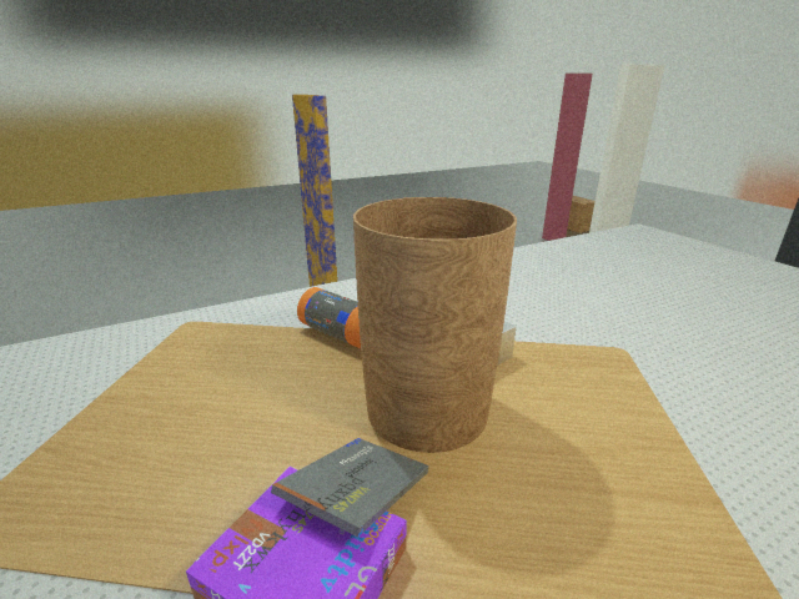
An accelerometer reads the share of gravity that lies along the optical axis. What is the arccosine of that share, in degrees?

about 65 degrees

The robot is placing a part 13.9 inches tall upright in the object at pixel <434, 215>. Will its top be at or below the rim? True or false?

false

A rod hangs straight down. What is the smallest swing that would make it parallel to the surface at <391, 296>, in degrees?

about 1 degree

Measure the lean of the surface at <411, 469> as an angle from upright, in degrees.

about 68 degrees

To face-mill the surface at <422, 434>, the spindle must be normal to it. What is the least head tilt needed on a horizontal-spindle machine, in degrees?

about 4 degrees

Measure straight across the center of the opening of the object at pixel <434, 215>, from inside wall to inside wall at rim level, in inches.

about 5.1 inches

